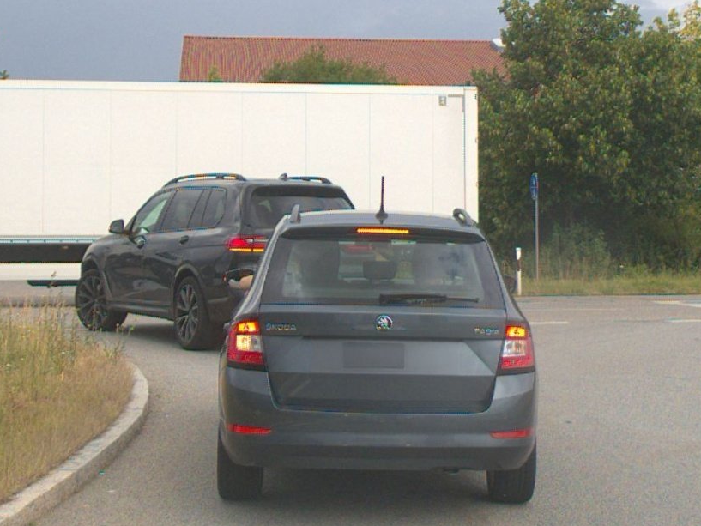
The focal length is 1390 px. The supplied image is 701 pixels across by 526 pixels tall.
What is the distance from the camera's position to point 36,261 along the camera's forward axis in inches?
1028

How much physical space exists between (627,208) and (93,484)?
36776 millimetres

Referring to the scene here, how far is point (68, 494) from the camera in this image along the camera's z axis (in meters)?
7.15

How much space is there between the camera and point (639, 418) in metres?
10.2

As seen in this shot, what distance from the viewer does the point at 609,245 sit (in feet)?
136

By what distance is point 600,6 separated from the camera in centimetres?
3953

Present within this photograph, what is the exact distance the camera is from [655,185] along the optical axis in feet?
127

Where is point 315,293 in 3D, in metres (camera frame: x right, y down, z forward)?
(-0.17, 0.14, 6.58)

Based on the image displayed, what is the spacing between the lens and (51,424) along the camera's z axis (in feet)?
27.6

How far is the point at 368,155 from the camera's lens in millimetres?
26198

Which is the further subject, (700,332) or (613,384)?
(700,332)

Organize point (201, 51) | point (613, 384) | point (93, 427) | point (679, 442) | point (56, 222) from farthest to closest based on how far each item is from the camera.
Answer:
point (201, 51) > point (56, 222) > point (613, 384) > point (679, 442) > point (93, 427)

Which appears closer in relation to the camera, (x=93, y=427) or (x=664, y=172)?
(x=93, y=427)

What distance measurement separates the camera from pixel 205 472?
26.3 ft

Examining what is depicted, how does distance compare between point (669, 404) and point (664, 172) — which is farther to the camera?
point (664, 172)

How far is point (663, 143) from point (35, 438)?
3275 centimetres

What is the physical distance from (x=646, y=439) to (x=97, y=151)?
708 inches

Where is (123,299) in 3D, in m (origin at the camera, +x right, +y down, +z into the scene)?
(-2.78, 0.41, 17.14)

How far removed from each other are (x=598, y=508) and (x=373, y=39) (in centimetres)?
6140

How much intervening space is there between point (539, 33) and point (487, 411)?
3360 cm

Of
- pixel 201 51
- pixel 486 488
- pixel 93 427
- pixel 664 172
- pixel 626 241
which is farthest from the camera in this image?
pixel 201 51

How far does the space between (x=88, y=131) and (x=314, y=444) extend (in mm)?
19990

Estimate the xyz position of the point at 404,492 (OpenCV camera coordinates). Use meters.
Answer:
(0.25, 1.00, 6.38)
